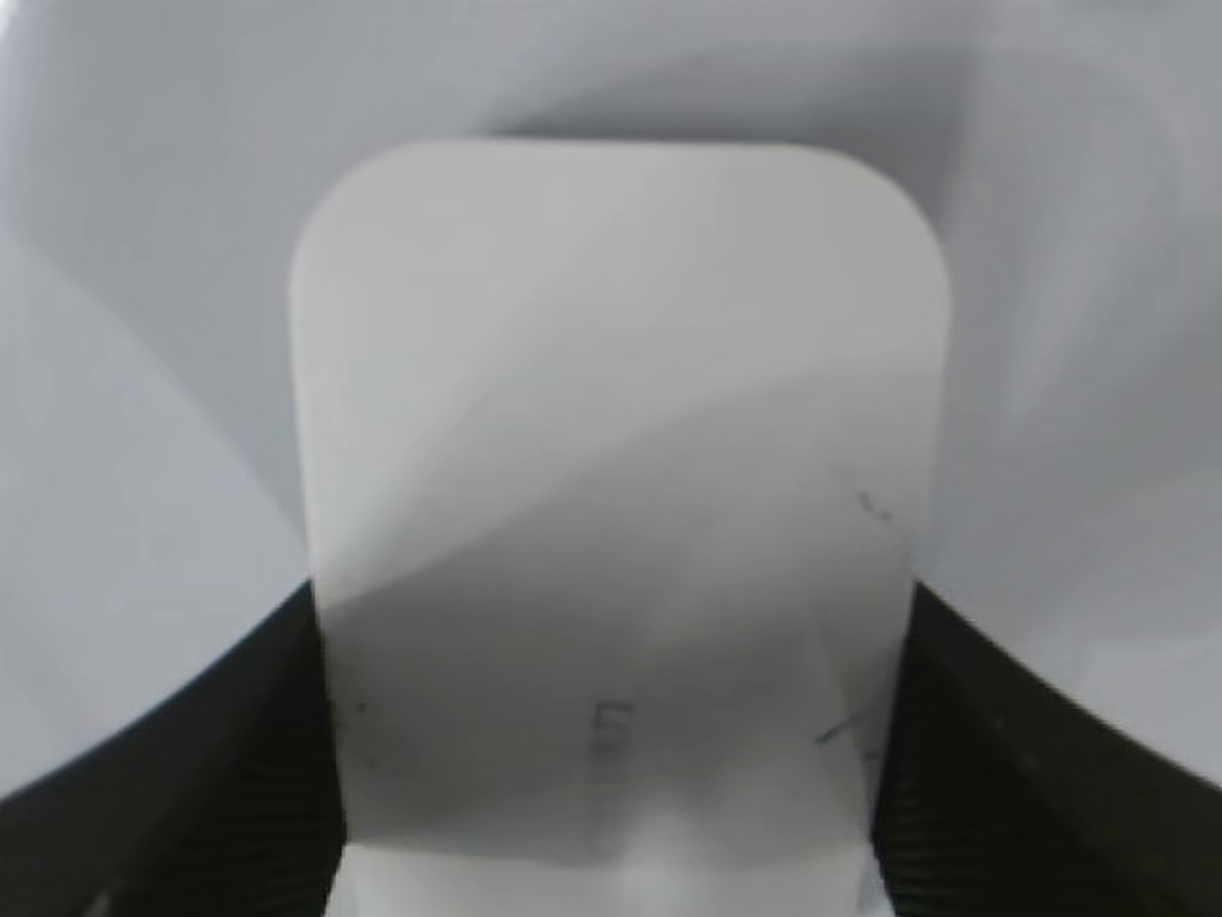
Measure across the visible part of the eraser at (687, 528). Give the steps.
True size ≈ 6.0 cm
Edge pixels: (308, 528), (915, 528)
Size in pixels = 915 − 308 = 607 px
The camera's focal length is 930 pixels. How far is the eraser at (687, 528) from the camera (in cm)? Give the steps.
Distance = focal length × true size ÷ size in pixels = 930 × 6.0 ÷ 607 = 9.2 cm
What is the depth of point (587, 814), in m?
0.104
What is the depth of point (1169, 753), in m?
0.144
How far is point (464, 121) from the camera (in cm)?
10.9
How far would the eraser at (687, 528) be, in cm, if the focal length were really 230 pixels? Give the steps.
Distance = focal length × true size ÷ size in pixels = 230 × 6.0 ÷ 607 = 2.3 cm
